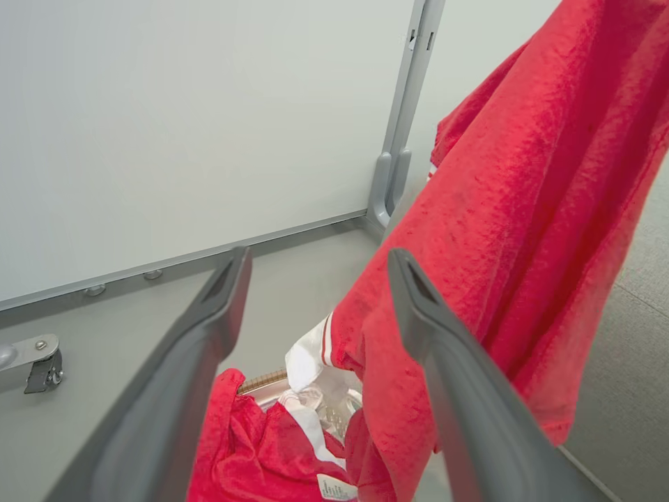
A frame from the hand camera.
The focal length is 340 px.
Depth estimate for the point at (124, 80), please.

The camera is 45.6 cm from the point at (124, 80).

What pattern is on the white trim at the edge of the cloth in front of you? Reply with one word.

Stripe

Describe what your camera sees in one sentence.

Your two grey gripper fingers are in front of a red cloth with white trim that hangs down from the upper right, with more red and white fabric below it and a whiteboard-like white panel and grey surfaces behind.

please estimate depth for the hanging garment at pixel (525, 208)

17.4 cm.

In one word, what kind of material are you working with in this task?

Fabric

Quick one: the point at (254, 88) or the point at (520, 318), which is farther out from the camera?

The point at (254, 88) sits farther back.

